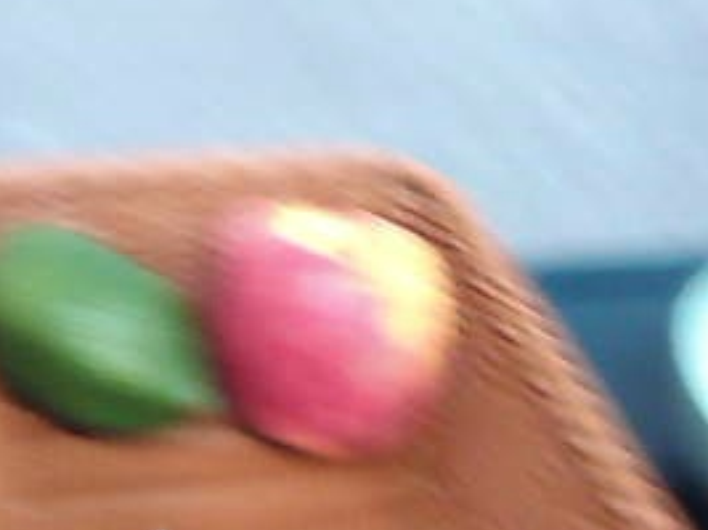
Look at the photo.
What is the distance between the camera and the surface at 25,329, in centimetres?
35.2
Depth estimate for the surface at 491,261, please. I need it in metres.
0.397
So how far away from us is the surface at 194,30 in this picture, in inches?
24.8
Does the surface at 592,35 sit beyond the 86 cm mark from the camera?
No.
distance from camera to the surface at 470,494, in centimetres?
36.9
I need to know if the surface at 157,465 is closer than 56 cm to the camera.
Yes.
